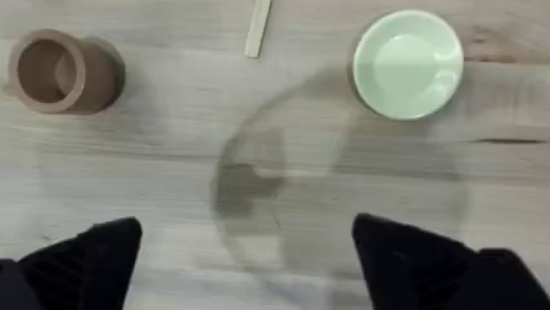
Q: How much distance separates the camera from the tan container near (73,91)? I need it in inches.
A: 13.0
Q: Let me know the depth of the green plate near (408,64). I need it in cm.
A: 35.3
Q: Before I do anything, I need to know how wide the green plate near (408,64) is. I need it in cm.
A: 7.9
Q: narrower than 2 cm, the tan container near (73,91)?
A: nope
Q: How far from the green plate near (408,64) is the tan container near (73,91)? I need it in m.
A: 0.245
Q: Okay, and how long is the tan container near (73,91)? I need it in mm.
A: 79
